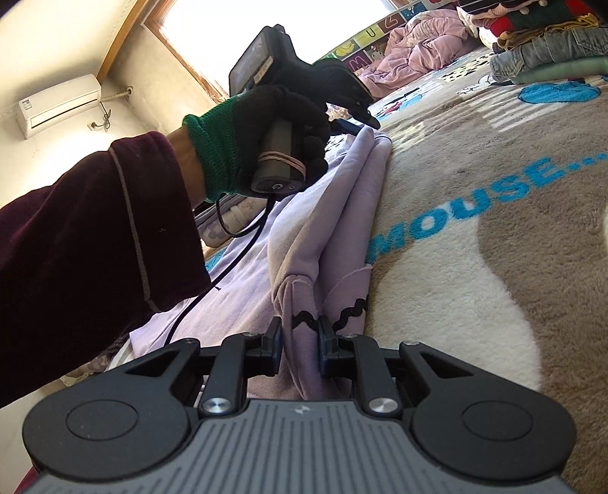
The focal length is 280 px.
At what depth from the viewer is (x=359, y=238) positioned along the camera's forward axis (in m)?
0.203

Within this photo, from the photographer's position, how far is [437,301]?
0.406 ft

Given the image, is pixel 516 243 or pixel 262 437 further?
pixel 516 243

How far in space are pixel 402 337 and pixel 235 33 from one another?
2290 mm

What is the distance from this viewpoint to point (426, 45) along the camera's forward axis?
98.2 cm

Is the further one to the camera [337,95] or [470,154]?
[337,95]

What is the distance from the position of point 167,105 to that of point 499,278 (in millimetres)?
2699

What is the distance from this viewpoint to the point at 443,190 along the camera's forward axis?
0.193m

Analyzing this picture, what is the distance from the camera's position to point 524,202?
0.120m

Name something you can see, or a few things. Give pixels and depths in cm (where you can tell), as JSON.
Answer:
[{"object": "blanket", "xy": [494, 266], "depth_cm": 11.2}, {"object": "sweatshirt", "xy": [342, 212]}]

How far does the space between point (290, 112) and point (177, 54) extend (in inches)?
92.54

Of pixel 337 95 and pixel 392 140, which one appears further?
pixel 392 140

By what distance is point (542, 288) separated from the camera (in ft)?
0.274

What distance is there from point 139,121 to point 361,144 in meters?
2.755

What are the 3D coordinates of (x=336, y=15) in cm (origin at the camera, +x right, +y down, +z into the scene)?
(24.1, -159.8, 136.3)

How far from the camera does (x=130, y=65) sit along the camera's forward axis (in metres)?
1.854

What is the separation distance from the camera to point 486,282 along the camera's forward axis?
0.358ft

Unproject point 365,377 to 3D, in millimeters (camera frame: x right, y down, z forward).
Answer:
(18, 33, 70)
